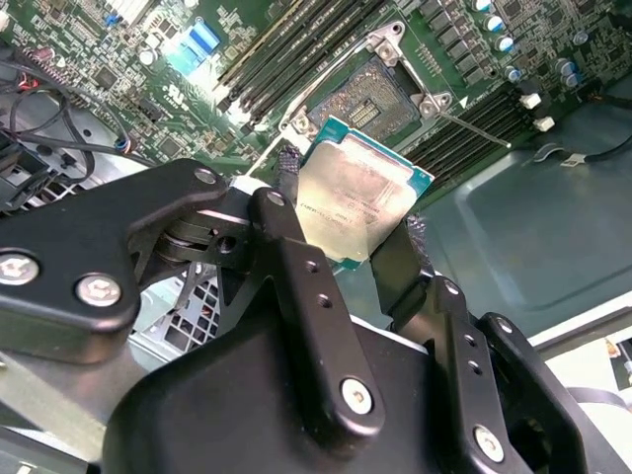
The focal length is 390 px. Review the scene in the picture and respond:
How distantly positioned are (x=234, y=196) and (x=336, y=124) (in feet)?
0.150

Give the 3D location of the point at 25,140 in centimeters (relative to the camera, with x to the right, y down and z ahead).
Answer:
(-19.4, -6.3, 26.0)

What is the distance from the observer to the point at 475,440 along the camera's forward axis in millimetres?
67

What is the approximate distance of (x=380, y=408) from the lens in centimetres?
6.4

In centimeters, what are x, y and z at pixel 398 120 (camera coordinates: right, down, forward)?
(5.7, -7.7, 26.6)

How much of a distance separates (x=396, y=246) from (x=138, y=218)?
95mm

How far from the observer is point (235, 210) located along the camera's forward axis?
0.107 meters

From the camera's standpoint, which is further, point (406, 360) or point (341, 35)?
point (341, 35)

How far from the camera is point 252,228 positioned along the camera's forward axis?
10.4 centimetres

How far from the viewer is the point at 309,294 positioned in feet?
0.257

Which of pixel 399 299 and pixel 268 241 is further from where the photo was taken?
pixel 399 299

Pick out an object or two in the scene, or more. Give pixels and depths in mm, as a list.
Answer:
- cpu [365, 188]: 140 mm

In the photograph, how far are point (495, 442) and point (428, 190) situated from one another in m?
0.242

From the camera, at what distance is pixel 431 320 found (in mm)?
109

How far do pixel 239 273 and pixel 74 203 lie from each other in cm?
4.7

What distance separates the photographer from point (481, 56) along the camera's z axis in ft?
0.795

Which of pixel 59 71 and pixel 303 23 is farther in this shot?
pixel 59 71

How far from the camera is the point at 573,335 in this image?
169mm
